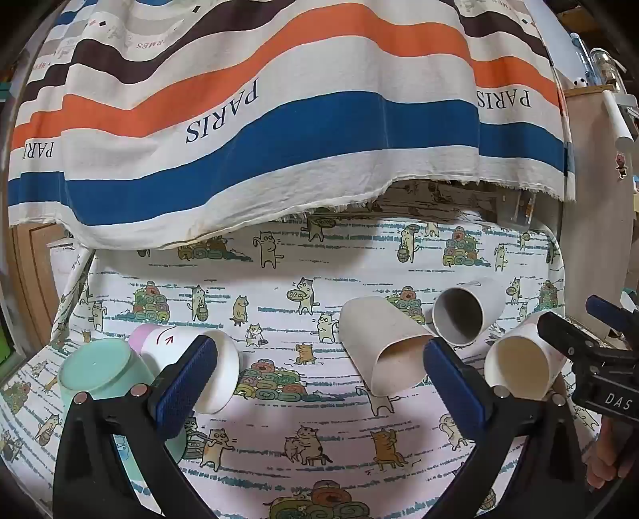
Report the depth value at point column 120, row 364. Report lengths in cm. 11.0 centimetres.
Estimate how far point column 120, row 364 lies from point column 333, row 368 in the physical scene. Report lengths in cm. 20.9 centimetres.
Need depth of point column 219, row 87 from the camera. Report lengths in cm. 23.9 centimetres.
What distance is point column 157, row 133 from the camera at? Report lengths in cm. 24.8 centimetres.
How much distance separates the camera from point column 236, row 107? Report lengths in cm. 22.5 centimetres.
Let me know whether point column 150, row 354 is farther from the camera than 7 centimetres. Yes.
